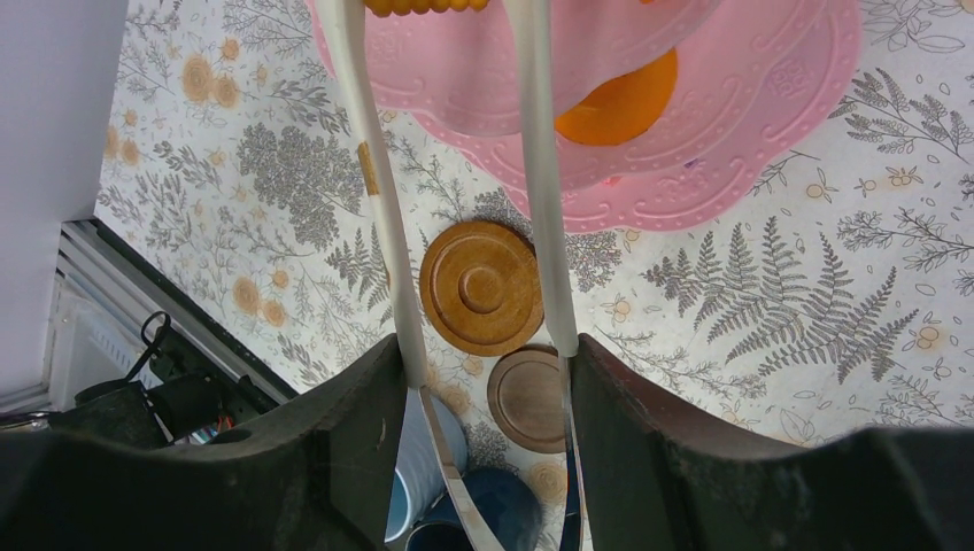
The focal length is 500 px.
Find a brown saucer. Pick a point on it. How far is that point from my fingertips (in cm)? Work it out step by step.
Where the fingertips would meet: at (489, 342), depth ≈ 14.9 cm
Brown saucer: at (478, 272), depth ≈ 39.6 cm
Forward = object depth - fingertip depth = 39.6 - 14.9 = 24.7 cm
Right of the fingertips ≈ -1.0 cm
Down from the fingertips ≈ -2.5 cm
Straight-line distance = sqrt(forward^2 + right^2 + down^2) = sqrt(24.7^2 + (-1.0)^2 + (-2.5)^2) = 24.8 cm
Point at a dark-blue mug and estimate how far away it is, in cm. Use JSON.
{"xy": [502, 496], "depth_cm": 40.0}
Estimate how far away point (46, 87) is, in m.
0.53
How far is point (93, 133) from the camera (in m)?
0.60
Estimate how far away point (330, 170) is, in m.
0.44
